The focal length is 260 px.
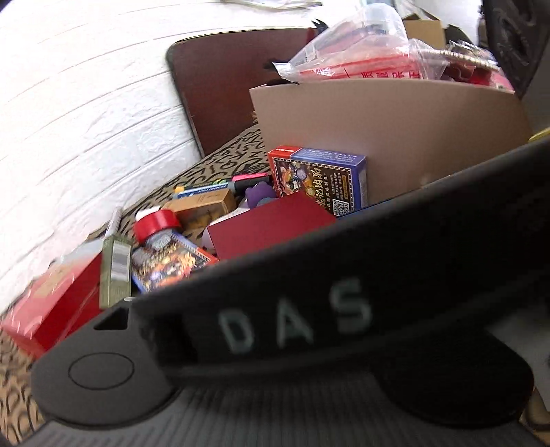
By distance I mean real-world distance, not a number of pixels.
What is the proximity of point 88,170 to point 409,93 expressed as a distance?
397 mm

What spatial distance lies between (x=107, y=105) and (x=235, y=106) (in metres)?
0.259

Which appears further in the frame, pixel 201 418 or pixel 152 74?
pixel 152 74

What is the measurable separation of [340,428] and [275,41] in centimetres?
69.6

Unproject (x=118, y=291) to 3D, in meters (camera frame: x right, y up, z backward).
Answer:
(-0.117, -0.046, -0.154)

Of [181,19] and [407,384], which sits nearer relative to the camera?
[407,384]

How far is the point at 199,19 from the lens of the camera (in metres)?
0.371

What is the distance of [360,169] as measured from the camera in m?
0.185

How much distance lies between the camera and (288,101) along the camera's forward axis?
0.204 metres

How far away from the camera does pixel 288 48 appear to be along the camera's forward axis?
0.563 metres

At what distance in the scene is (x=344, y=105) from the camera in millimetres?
173

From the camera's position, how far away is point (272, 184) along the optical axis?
247 mm

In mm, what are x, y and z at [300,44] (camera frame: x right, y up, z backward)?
(58, 521, -596)

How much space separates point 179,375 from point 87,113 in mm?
395

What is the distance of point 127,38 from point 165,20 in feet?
0.293

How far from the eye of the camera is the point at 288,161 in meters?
0.217

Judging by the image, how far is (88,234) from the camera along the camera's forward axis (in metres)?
0.305

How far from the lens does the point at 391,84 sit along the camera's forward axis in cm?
14.1

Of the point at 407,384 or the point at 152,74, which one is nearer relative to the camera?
the point at 407,384

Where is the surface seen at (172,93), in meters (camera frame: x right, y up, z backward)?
(-0.190, 0.234, -0.379)

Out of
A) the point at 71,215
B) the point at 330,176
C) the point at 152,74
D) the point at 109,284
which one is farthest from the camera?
the point at 152,74

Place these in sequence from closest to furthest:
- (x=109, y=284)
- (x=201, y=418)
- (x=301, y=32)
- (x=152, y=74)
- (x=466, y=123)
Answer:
(x=201, y=418) → (x=466, y=123) → (x=109, y=284) → (x=152, y=74) → (x=301, y=32)

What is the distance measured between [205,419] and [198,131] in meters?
0.458
